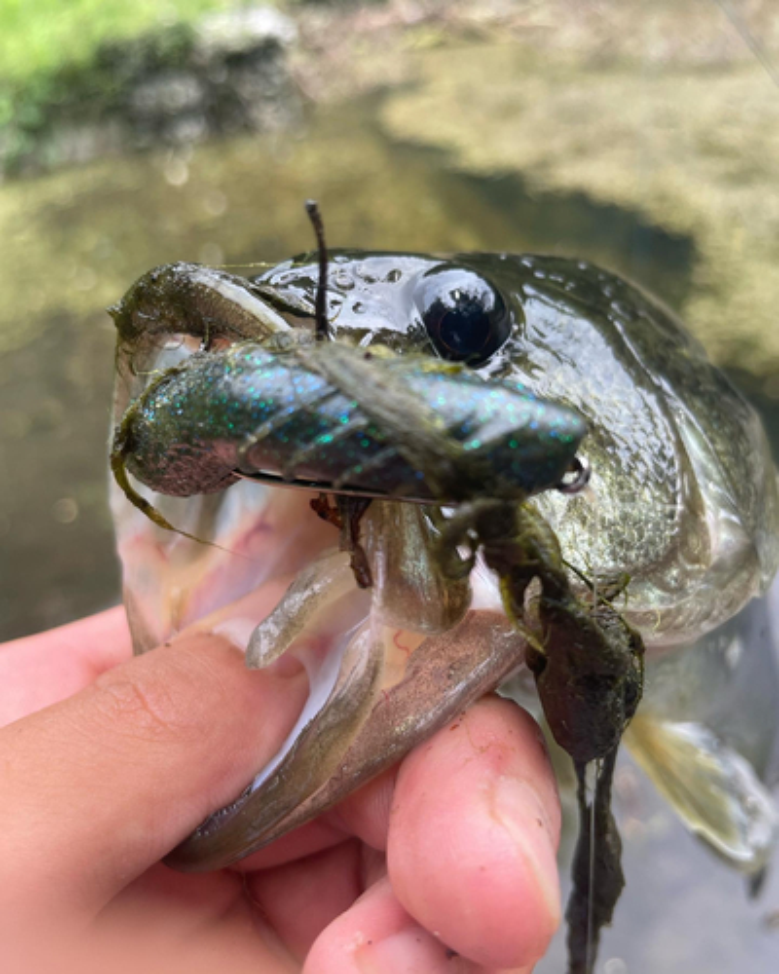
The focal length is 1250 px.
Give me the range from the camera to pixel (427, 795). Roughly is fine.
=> About 20 cm.
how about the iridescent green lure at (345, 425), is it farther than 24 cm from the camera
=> No.
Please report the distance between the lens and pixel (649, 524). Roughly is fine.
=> About 22 cm.
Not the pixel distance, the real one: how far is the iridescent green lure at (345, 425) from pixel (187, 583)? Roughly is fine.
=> About 9 cm.
